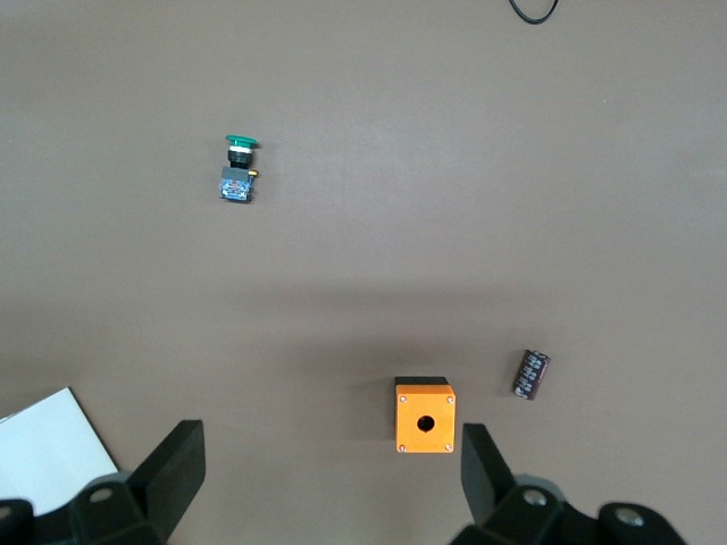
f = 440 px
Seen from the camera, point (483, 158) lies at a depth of 56.6 cm.
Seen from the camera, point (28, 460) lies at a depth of 51.0 cm.
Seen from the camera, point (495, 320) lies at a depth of 59.5 cm.
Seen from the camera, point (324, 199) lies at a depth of 57.4 cm.
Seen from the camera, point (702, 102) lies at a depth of 55.8 cm.
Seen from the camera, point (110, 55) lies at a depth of 54.9 cm.
